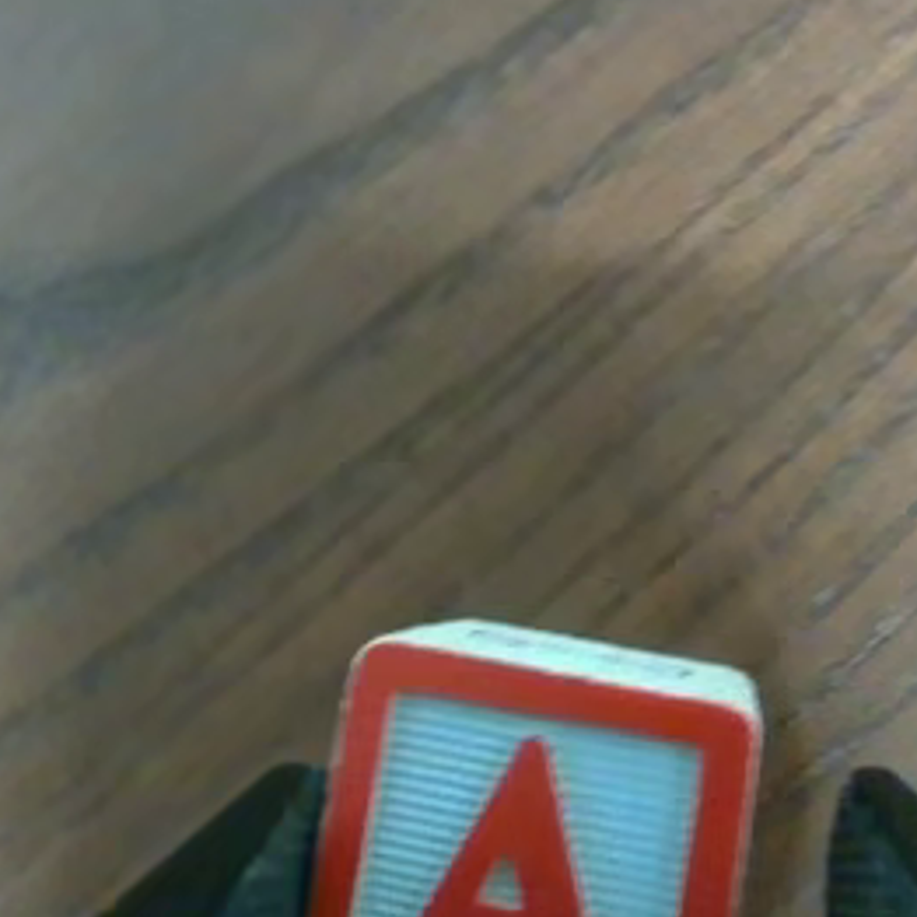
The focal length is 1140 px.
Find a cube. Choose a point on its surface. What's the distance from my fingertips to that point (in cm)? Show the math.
Where the fingertips would meet: at (561, 824), depth ≈ 9.5 cm
Cube: at (544, 768), depth ≈ 8.1 cm
Ahead = object depth − fingertip depth = 8.1 − 9.5 = -1.4 cm
Right of the fingertips ≈ -0.1 cm
Down from the fingertips ≈ -0.9 cm
Straight-line distance = √(ahead² + right² + down²) = √((-1.4)² + (-0.1)² + (-0.9)²) = 1.7 cm
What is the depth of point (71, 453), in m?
0.122
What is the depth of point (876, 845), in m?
0.081
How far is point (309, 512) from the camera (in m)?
0.117
